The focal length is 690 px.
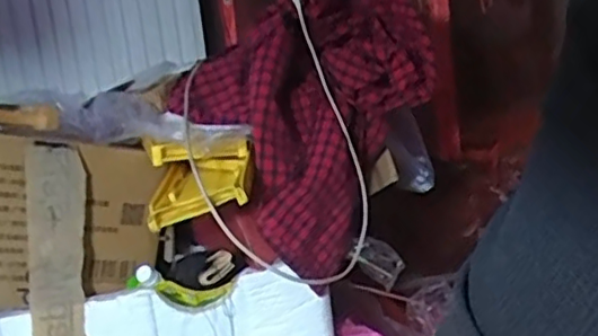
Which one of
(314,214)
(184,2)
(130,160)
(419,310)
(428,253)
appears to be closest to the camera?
(314,214)

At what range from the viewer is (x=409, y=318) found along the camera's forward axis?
124.7 cm

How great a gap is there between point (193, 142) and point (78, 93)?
67.2 centimetres

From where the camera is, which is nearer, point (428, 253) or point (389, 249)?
point (389, 249)

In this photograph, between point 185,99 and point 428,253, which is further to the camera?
point 428,253

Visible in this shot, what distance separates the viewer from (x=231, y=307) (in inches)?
31.99

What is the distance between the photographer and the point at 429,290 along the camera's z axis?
1237 millimetres

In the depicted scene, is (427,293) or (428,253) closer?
(427,293)

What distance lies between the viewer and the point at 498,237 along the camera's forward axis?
0.260 meters

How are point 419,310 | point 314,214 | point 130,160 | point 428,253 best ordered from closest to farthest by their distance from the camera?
point 314,214 → point 130,160 → point 419,310 → point 428,253

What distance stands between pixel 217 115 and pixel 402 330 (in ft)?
1.871

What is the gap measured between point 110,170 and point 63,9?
2.918 feet

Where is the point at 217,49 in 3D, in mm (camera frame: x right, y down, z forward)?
(-177, -257, 1483)

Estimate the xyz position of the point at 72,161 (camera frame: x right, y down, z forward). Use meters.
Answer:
(-0.259, -0.007, 0.784)

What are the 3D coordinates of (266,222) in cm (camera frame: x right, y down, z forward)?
(-3.5, 5.9, 74.2)

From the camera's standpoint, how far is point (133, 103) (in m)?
0.835

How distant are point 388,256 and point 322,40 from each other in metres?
0.279

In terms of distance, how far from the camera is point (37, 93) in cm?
124.8

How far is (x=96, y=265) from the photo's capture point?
80.9 cm

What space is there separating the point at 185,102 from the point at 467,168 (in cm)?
95.2

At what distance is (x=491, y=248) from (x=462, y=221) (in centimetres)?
142.5

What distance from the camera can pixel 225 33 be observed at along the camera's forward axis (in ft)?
4.905

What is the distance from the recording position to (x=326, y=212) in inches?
30.93
